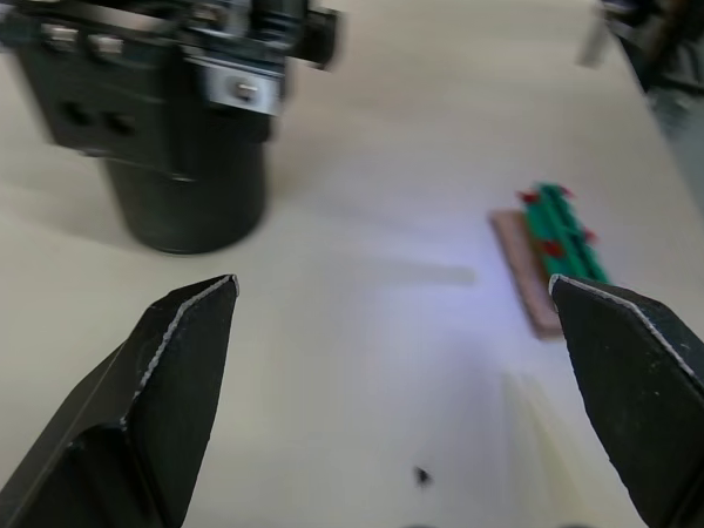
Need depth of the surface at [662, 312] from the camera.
7.4 centimetres
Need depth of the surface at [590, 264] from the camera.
12.9 centimetres
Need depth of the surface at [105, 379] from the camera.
6.4 centimetres
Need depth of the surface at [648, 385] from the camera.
6.8 centimetres
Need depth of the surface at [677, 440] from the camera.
6.3 centimetres
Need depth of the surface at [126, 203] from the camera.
13.3 centimetres
